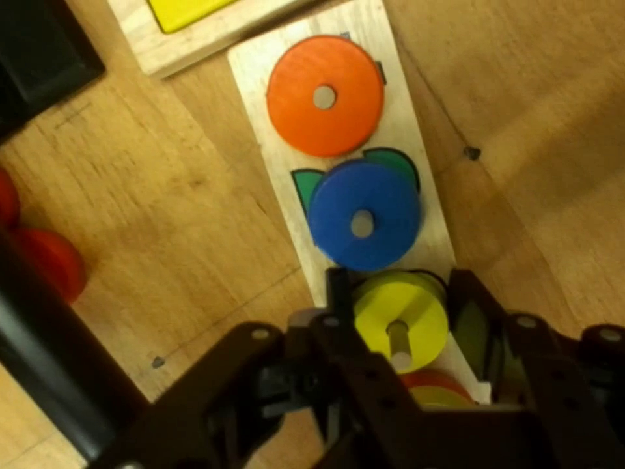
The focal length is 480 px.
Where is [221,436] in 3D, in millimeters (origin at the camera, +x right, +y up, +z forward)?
(-18, -40, 94)

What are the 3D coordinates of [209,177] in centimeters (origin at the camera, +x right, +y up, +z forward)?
(-4.0, 2.2, 18.8)

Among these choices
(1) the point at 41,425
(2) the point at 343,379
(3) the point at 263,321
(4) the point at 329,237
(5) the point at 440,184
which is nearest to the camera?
(2) the point at 343,379

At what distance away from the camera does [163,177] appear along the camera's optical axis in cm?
19.0

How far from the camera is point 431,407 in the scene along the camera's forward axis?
0.099 m

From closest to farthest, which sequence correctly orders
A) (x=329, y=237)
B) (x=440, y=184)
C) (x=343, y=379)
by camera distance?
(x=343, y=379) < (x=329, y=237) < (x=440, y=184)

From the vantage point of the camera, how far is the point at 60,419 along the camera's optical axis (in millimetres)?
168

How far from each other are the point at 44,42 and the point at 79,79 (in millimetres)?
16

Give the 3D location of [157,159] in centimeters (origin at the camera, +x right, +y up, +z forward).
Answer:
(-6.1, 2.9, 18.8)

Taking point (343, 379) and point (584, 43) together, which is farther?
point (584, 43)

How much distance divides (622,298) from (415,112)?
109mm

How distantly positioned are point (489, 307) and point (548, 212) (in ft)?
0.209

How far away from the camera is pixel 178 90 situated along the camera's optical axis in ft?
0.591

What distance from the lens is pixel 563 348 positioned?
12.1 centimetres

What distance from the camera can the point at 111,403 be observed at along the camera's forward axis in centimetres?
17.3

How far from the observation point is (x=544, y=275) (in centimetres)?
18.5

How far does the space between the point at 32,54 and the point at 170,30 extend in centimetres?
5.1

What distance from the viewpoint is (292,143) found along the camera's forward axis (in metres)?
0.158

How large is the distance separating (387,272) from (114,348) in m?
0.128

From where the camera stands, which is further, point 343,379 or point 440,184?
point 440,184

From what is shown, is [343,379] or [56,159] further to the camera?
[56,159]

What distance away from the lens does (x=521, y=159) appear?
175 mm
